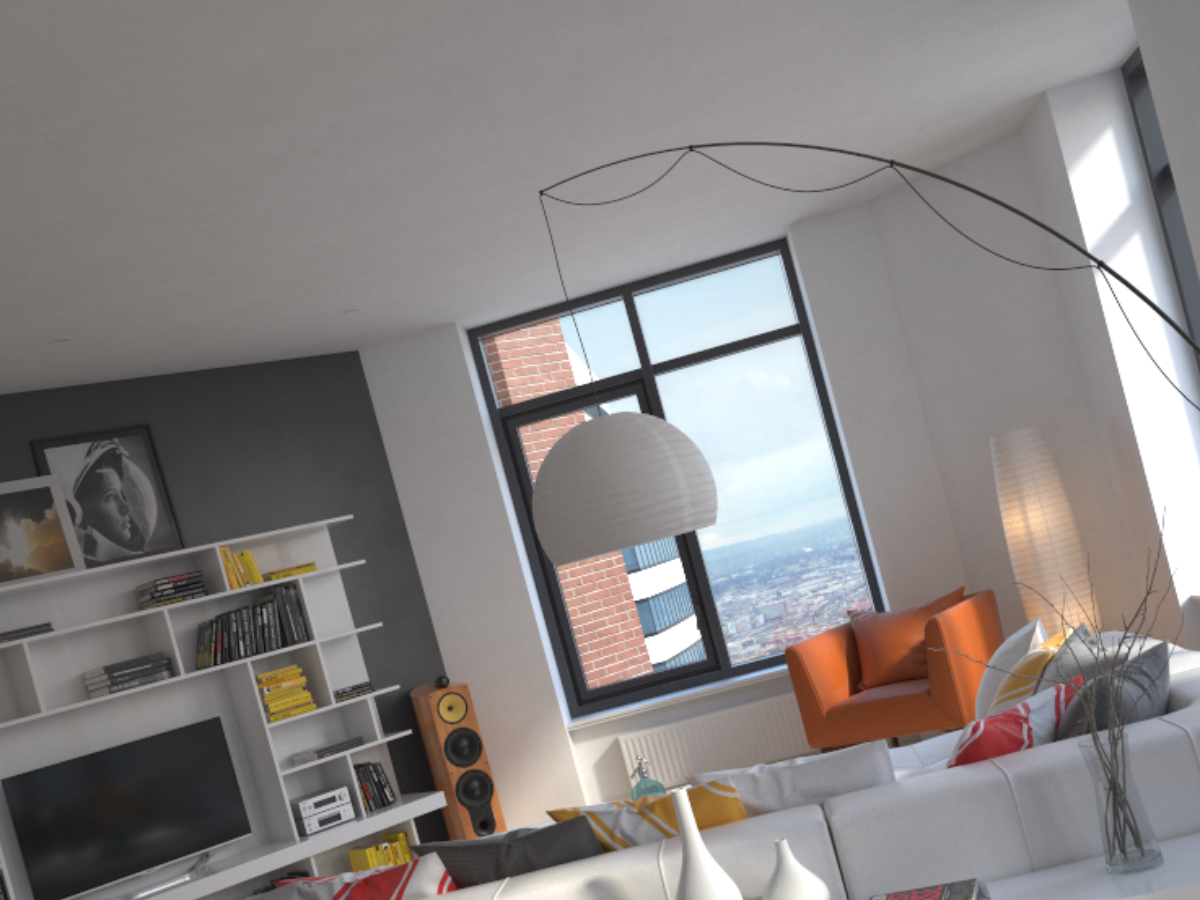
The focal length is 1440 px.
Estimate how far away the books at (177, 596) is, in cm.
723.8
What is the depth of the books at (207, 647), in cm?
728.4
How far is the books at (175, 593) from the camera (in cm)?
725.5
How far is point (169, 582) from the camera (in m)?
7.226
